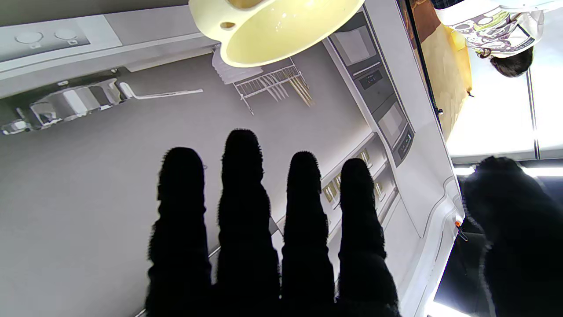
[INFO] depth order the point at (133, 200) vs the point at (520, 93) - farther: point at (520, 93)
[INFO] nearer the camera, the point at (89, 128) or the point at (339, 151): point at (89, 128)
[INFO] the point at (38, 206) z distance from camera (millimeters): 314
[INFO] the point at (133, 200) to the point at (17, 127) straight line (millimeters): 172
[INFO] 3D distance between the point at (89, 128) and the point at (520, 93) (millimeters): 3630
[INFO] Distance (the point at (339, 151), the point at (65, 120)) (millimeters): 589
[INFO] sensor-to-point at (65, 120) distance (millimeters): 344
